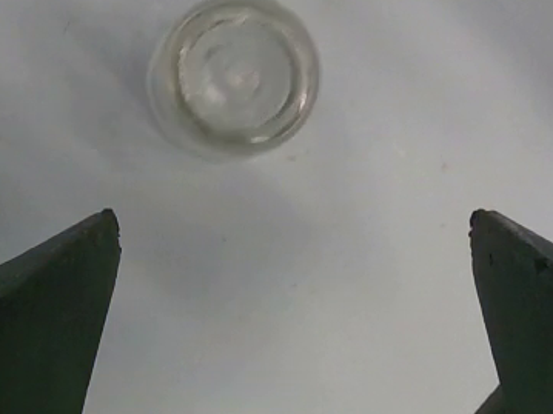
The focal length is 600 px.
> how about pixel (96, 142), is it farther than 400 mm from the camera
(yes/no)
no
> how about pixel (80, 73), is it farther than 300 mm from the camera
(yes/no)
no
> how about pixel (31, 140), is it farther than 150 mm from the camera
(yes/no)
yes
